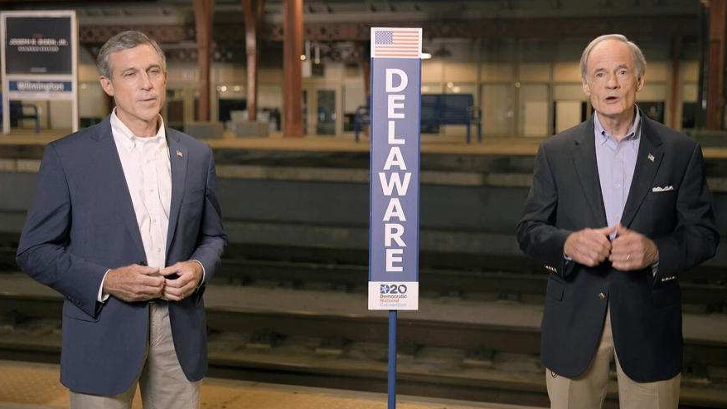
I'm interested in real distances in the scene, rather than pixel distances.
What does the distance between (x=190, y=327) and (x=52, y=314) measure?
467 cm

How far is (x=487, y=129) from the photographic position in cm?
2781

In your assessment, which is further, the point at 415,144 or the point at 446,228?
the point at 446,228

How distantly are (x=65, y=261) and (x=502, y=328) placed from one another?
4020 millimetres

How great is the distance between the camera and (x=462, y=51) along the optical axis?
27586 millimetres

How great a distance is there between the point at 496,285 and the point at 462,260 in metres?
0.82

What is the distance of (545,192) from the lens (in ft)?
8.90

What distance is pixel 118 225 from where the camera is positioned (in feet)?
8.42

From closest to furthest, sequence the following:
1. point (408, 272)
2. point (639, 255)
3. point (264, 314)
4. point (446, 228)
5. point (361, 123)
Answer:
point (639, 255) < point (408, 272) < point (264, 314) < point (446, 228) < point (361, 123)

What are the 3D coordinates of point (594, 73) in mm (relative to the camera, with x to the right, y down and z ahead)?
(765, -433, 2543)

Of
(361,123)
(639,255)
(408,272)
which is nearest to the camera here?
(639,255)

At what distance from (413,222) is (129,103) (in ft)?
3.55

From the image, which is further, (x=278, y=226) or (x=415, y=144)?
(x=278, y=226)

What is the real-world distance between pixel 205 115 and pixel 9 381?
15239mm

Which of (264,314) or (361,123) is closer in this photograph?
(264,314)

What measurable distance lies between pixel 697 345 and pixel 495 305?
6.56 feet

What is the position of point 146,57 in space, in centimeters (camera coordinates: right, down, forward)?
(-72, -49, 258)

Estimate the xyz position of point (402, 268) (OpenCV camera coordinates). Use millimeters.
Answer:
(147, 240, 2912)

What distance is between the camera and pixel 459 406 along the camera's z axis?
5.08 meters

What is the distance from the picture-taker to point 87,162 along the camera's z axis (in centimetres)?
257

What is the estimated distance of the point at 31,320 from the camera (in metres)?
7.01

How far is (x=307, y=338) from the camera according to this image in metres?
6.60

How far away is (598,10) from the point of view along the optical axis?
81.5 feet
